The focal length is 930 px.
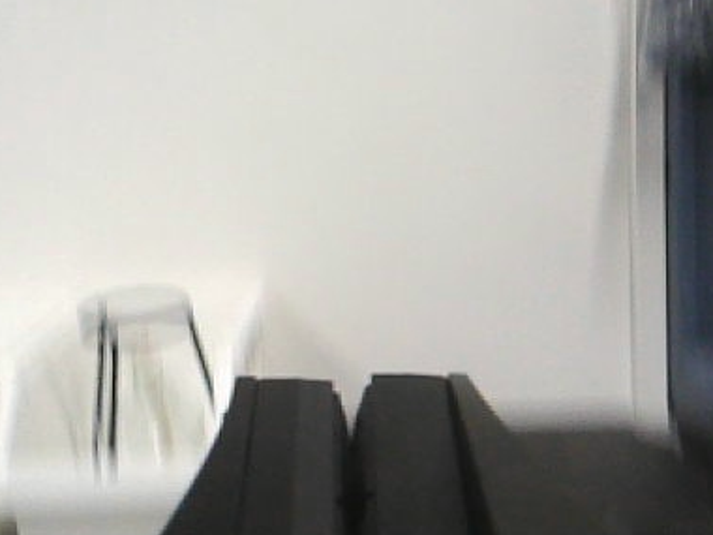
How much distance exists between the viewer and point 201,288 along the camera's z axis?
0.801 metres

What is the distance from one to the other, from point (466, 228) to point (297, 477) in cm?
70.3

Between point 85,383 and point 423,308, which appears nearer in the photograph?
point 85,383

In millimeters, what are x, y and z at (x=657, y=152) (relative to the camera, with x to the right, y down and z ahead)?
(245, -94, 760)

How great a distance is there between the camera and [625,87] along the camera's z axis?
762 mm

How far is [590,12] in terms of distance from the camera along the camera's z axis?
751 millimetres

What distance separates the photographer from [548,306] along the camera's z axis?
799 millimetres

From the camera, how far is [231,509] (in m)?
0.089

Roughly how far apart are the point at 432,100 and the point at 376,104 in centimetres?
4.7

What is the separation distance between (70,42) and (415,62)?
11.26 inches

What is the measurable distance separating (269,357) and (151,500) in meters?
0.243

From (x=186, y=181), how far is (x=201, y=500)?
2.325 ft

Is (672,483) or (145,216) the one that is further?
(145,216)

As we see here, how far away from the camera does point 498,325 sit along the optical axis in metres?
0.803

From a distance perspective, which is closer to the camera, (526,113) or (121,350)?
(121,350)

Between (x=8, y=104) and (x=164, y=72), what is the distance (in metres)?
0.133

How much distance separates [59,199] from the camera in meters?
0.786

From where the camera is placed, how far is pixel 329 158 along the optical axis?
2.547 ft

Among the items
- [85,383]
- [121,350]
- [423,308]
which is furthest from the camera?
[423,308]

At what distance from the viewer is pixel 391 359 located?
81.0cm

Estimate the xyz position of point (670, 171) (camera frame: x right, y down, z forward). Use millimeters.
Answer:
(253, -78, 753)

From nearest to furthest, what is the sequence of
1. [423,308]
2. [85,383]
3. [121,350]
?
[121,350]
[85,383]
[423,308]

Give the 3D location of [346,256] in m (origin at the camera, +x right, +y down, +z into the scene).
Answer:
(-0.009, -0.010, 0.793)
